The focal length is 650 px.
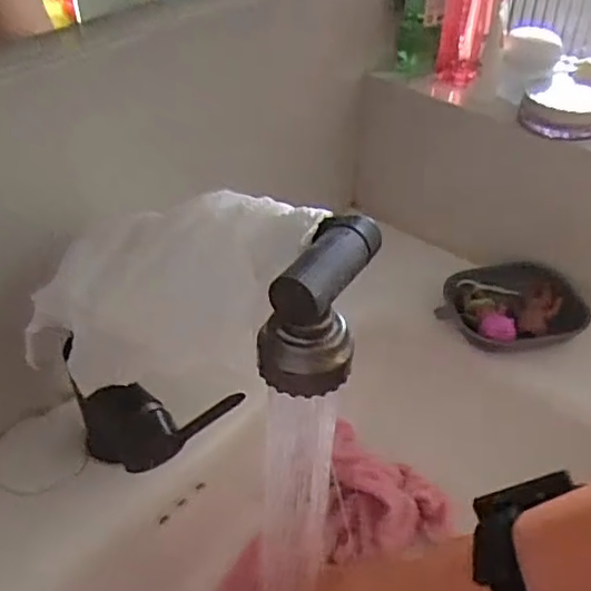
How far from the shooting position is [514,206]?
0.621m

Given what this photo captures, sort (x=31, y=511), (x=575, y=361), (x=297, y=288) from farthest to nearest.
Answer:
(x=575, y=361), (x=31, y=511), (x=297, y=288)

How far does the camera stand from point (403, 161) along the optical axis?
0.622 metres

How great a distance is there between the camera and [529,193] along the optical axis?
606 millimetres

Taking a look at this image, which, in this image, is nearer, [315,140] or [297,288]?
[297,288]

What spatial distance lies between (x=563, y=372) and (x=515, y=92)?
10.50 inches

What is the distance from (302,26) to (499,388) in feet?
1.138

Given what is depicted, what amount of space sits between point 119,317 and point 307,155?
29.9cm

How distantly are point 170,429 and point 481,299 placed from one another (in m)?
0.322

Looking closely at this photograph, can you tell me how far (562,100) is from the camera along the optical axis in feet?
1.950

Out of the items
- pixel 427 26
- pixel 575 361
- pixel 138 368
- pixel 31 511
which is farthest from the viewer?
pixel 427 26

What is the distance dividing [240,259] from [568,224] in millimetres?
387

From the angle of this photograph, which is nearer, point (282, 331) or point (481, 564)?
point (282, 331)

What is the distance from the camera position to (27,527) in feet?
1.547

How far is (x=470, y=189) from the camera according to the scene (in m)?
0.626

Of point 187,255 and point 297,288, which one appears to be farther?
point 187,255

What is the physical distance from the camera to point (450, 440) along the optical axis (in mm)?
580

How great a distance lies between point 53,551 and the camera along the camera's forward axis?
0.472 m

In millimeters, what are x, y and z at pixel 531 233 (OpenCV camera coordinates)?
(232, -61, 635)

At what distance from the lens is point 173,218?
1.311 feet

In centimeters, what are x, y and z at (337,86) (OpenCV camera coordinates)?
(3.8, -18.7, 58.4)

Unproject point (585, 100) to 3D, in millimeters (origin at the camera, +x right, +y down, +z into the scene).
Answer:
(267, -179, 595)

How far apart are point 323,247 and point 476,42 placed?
0.437m
